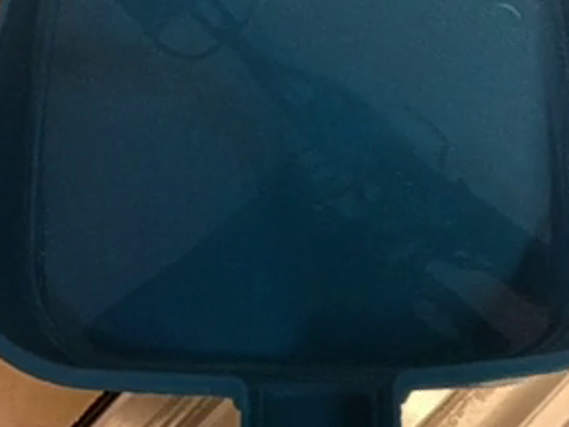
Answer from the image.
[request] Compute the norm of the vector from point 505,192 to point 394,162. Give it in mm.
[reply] 22
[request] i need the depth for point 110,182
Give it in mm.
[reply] 127
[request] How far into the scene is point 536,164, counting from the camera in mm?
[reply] 130
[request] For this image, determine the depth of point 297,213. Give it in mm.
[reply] 126
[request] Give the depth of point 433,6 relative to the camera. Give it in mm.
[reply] 143
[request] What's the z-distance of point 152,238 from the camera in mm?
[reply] 123
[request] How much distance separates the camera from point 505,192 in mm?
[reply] 128
